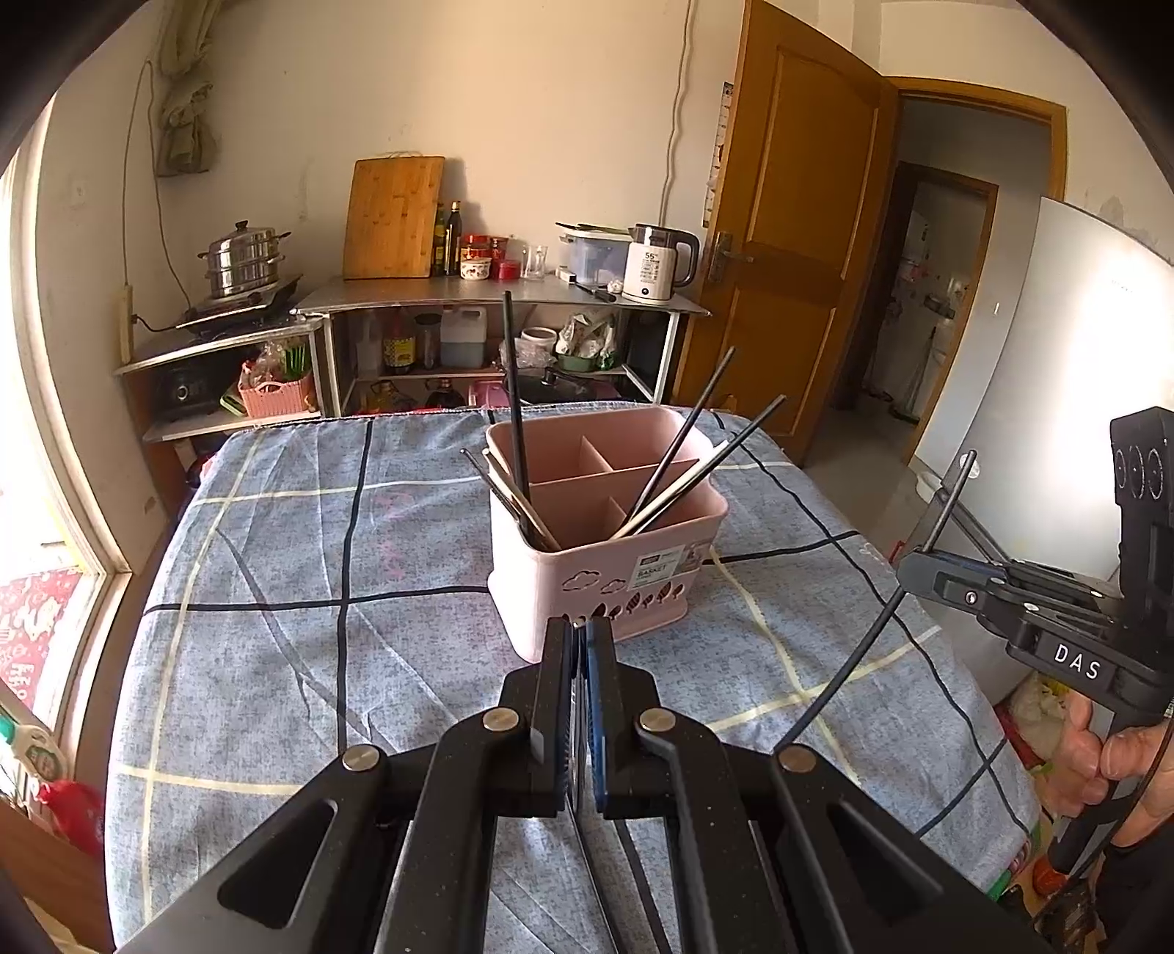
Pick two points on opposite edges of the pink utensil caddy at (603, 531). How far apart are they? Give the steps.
Actual size ~ 17.2 cm
Opposite edges: (573, 414), (631, 636)
Apparent size = sqrt((631 - 573)**2 + (636 - 414)**2) = 229 px
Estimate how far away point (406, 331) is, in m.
1.36
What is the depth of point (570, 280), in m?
1.39
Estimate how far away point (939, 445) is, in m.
2.14
